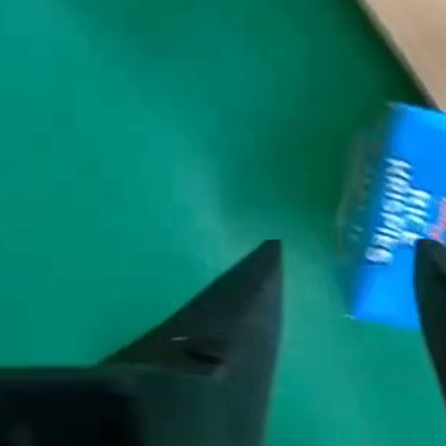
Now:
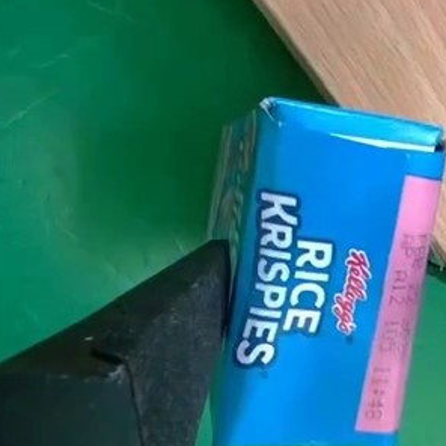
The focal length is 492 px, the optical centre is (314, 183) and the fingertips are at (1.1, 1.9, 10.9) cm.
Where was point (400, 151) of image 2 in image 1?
out of view
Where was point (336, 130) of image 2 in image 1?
[438, 125]
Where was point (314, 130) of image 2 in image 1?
[423, 124]
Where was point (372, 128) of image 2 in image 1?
out of view
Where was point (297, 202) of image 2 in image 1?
[410, 166]
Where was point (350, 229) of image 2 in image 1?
[442, 186]
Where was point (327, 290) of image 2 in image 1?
[426, 221]
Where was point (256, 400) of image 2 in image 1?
[377, 285]
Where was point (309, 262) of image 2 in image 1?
[415, 203]
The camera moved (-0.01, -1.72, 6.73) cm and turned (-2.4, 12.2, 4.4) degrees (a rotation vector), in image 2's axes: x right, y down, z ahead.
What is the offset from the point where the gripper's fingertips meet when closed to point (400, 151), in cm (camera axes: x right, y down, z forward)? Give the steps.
In image 1: out of view, so can't triangulate
Depth ≈ 9.9 cm
Right of the camera = (x − centre x) × depth ÷ focal length = (400 − 314) × 9.9 ÷ 492 = 1.7 cm
Down from the camera = (y − centre y) × depth ÷ focal length = (151 − 183) × 9.9 ÷ 492 = -0.6 cm
Offset = (right, down, depth) − fingertips = (1.7, -0.6, 9.9) − (1.1, 1.9, 10.9) = (0.6, -2.5, -1.0) cm
Between the fingers? no
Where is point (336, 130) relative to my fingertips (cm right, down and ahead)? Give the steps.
In image 1: (438, 125)
Lens distortion: small
Corrected for the turn = (438, 125) rotated by (2.4, -12.2, -4.4) degrees = (326, 101)
Shift in y = 101 − 130 = -29 px
Pixels from centre = 101 − 183 = -82 px
Depth = (focal length × move down − pixels from centre × move ahead) ÷ shift = (492 × (-1.72) − (-82) × 6.73) ÷ (-29) = (-846.24 − (-551.86)) ÷ (-29) = -294.38 ÷ (-29) = 10.2 cm
Right of the camera = (x − centre x) × depth ÷ focal length = (336 − 314) × 10.2 ÷ 492 = 0.5 cm
Down from the camera = (y − centre y) × depth ÷ focal length = (130 − 183) × 10.2 ÷ 492 = -1.1 cm
Offset = (right, down, depth) − fingertips = (0.5, -1.1, 10.2) − (1.1, 1.9, 10.9) = (-0.6, -3.0, -0.7) cm
Between the fingers? no
